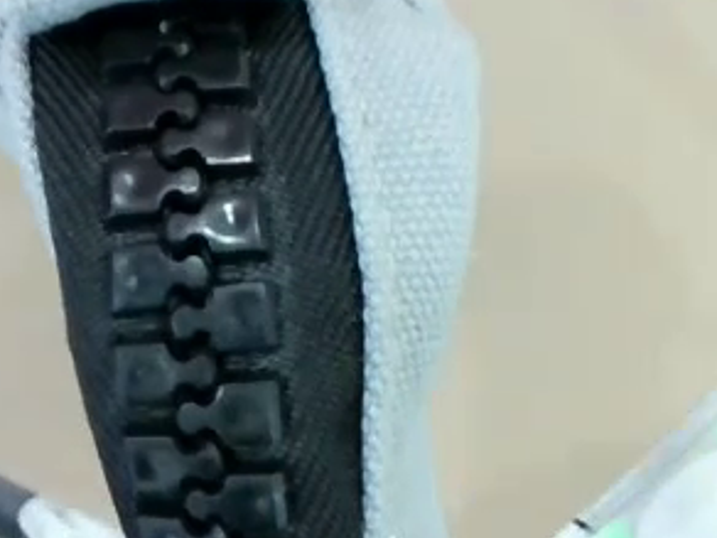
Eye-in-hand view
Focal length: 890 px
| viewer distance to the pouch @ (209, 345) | 2.8 inches |
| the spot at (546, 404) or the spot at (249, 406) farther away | The spot at (546, 404) |
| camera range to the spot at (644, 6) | 13.6 inches |
